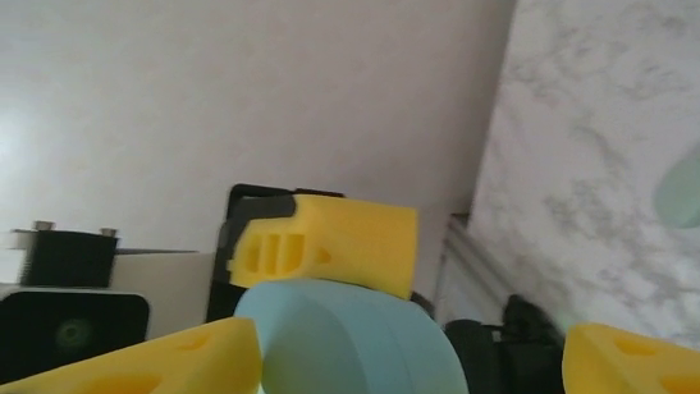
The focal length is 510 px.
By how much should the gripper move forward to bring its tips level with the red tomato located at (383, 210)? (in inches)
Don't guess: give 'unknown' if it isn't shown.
unknown
